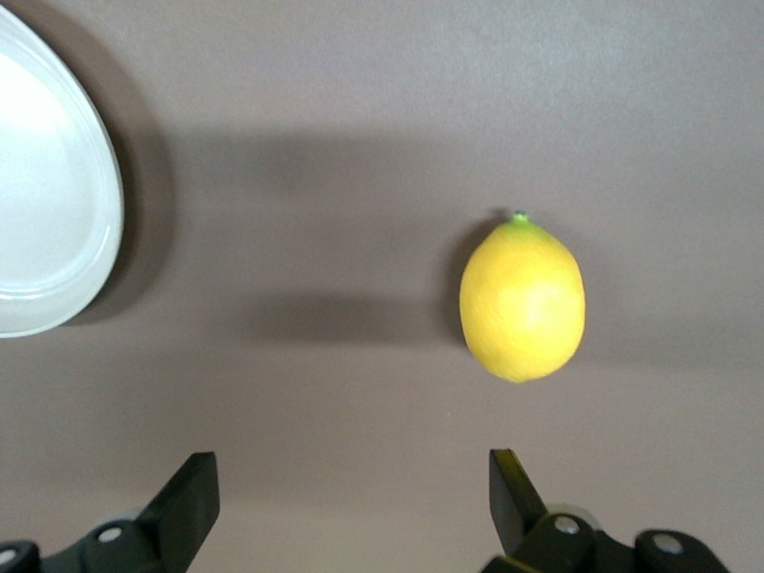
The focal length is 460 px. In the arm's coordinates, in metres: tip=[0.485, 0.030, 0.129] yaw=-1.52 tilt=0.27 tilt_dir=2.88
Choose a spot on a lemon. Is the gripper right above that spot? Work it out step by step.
Lemon: pixel (522, 301)
Spot straight below the gripper: (382, 306)
Error right in the image ≈ 0.070 m
Error up in the image ≈ 0.032 m
Image right, in the arm's axes = (cos(yaw), sin(yaw)) = (cos(-1.52), sin(-1.52)) = (0.051, -0.999)
Image up, in the arm's axes = (-sin(yaw), cos(yaw)) = (0.999, 0.051)
Move = error right × image right + error up × image up = 0.070 × (0.051, -0.999) + 0.032 × (0.999, 0.051) = (0.036, -0.068) m
Target = tip + move = (0.485, 0.030) + (0.036, -0.068) = (0.521, -0.038) m
Length of the move = √(0.036² + (-0.068)²) = 0.077 m
Lined up (within 0.02 m)? 0.077 ≥ 0.02, so no
